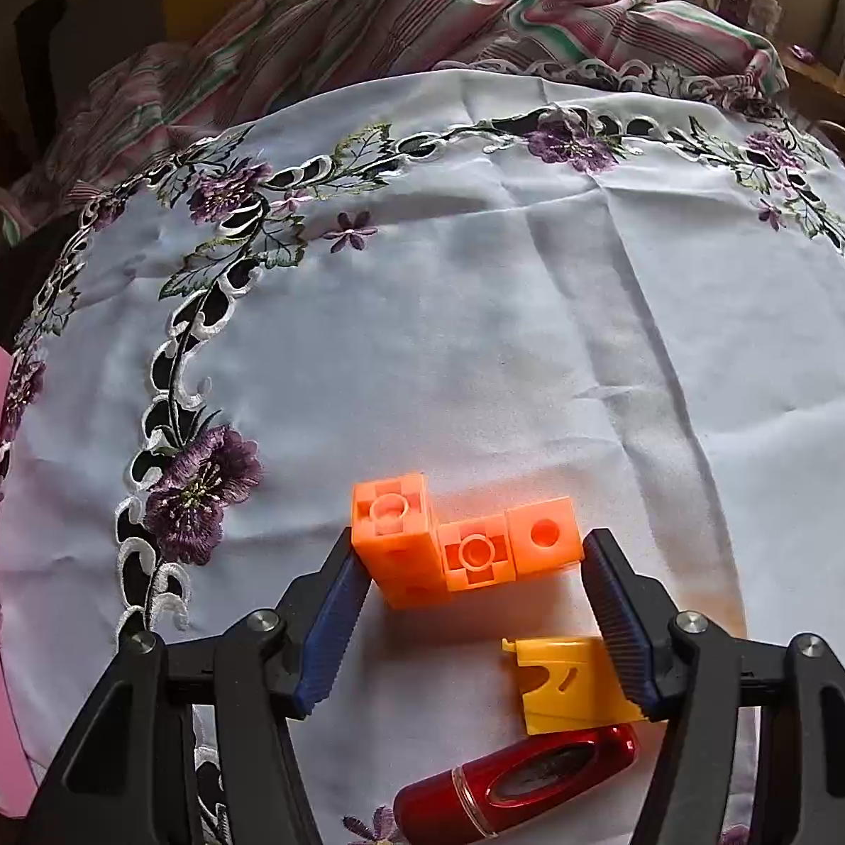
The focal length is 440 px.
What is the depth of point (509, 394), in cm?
16.2
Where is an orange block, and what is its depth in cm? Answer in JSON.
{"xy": [542, 529], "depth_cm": 11.5}
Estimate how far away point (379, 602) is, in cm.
12.9
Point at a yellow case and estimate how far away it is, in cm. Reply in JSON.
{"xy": [582, 692], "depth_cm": 9.6}
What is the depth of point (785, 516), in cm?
13.6
